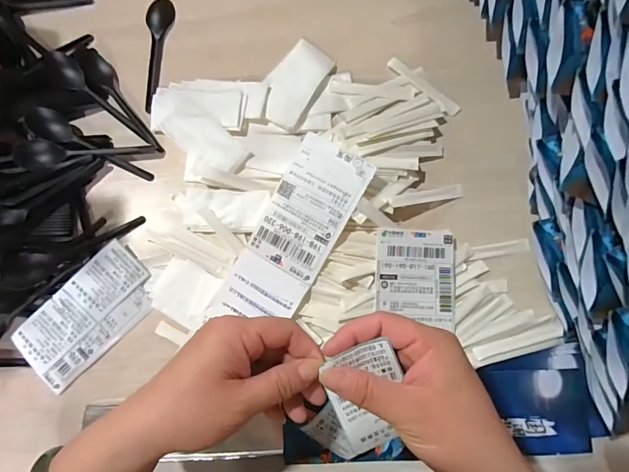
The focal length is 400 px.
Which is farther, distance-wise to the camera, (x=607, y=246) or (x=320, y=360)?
(x=607, y=246)

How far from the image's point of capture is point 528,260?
1.353 ft

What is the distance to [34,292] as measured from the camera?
0.38 metres

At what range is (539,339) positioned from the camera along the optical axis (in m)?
0.40

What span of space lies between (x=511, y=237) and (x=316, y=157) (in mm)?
211

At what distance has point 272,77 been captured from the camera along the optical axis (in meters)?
0.44

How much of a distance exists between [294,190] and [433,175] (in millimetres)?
150

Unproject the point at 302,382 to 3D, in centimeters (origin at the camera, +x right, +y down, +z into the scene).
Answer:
(-0.9, 9.6, 26.0)

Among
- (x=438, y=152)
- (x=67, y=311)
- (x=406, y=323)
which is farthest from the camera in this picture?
(x=438, y=152)

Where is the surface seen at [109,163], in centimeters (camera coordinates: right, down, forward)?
(-22.2, -7.8, 41.9)

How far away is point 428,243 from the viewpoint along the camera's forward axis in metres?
0.40

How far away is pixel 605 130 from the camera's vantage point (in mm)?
338

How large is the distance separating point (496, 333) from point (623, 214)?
0.465 feet

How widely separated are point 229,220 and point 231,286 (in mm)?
67

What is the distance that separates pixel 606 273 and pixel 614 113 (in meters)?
0.12

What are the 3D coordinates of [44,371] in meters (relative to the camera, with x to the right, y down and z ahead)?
(-0.267, 0.134, 0.371)

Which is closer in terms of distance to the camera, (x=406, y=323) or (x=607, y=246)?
(x=406, y=323)

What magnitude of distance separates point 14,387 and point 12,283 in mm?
109

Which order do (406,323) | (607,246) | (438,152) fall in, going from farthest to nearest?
(438,152)
(607,246)
(406,323)

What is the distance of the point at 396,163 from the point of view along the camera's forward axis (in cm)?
41.1

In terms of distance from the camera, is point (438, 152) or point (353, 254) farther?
point (438, 152)

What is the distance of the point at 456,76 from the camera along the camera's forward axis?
457mm

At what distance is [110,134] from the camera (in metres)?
0.43
